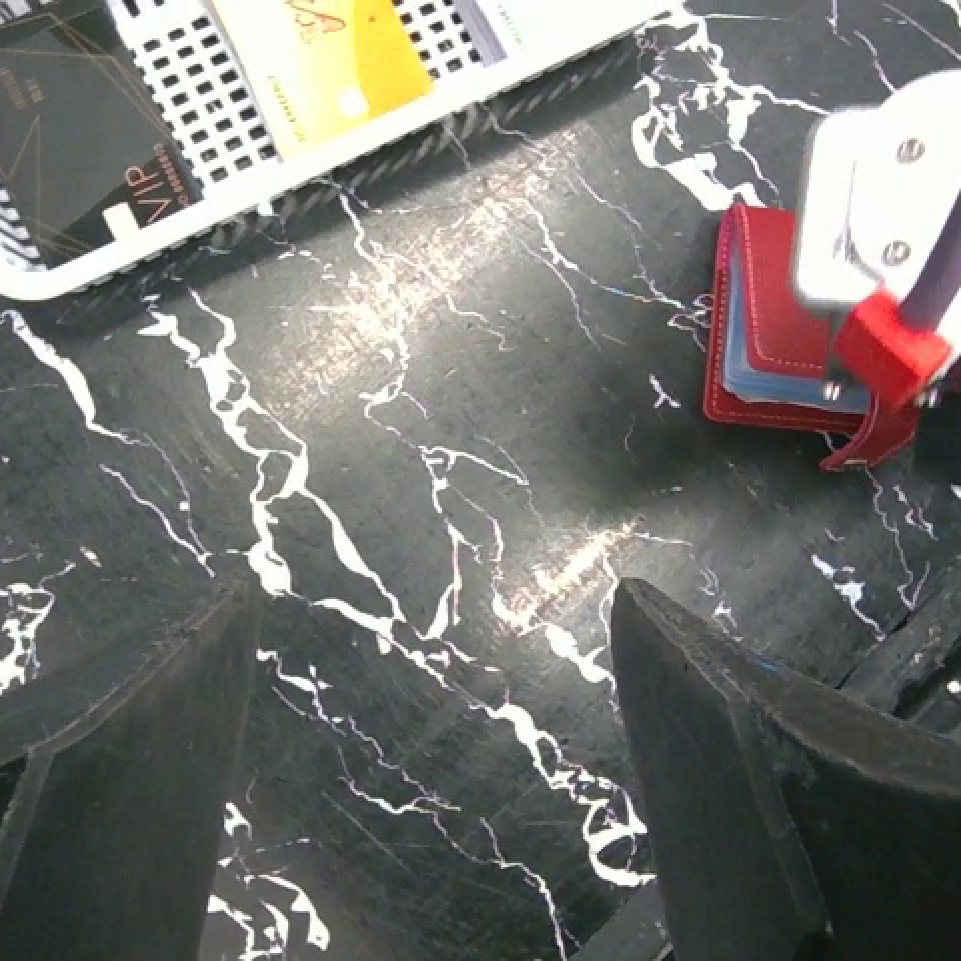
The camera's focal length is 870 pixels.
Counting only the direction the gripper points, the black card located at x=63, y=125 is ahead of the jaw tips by twenty centimetres.
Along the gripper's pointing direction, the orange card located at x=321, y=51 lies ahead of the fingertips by twenty-two centimetres.
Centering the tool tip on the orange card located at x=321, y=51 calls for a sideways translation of four centimetres left.
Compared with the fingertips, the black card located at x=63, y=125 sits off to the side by twelve centimetres left.
